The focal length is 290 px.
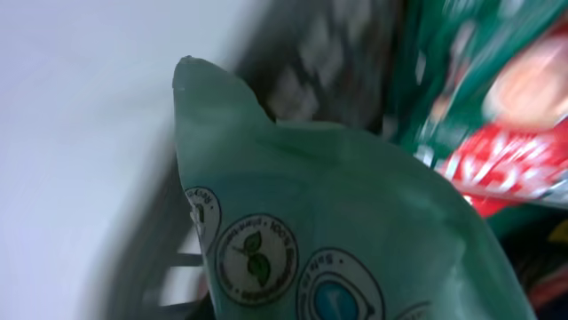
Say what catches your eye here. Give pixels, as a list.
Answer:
- pale green pouch (355, 223)
- Nescafe bag (510, 133)

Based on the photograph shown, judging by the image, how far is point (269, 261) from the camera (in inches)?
2.76

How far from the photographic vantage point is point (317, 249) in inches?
2.79

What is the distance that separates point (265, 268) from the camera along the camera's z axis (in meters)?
0.069

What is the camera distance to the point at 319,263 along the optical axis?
0.225 feet
